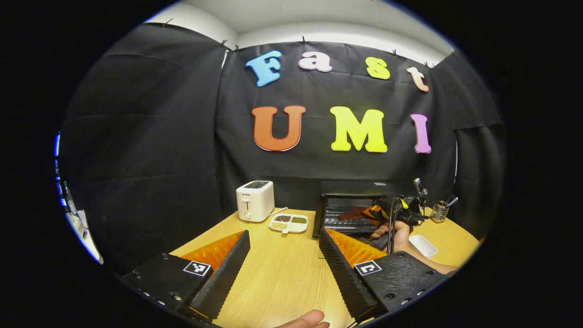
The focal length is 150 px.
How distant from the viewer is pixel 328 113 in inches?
31.28

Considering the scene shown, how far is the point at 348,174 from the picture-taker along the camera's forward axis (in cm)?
78.0

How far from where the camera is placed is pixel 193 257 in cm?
7.1

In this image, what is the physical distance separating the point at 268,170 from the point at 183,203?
516 mm

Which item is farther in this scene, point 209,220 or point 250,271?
point 209,220

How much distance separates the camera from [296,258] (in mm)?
355

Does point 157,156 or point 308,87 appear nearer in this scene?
point 157,156

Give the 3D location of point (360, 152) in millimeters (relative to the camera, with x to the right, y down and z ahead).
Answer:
(381, -71, 769)

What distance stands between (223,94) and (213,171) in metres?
0.544

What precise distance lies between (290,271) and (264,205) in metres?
0.334

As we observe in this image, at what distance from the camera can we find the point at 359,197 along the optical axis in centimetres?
41.6

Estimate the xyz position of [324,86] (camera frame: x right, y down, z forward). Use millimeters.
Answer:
(201, -532, 786)

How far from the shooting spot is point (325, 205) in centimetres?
44.6

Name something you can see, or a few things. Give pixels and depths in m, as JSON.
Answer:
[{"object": "desk", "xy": [278, 278], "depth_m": 0.265}]

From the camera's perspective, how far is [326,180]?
797mm

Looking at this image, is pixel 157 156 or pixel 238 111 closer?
pixel 157 156

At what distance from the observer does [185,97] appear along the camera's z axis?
56.9 cm

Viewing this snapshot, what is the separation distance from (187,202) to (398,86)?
1.528 meters
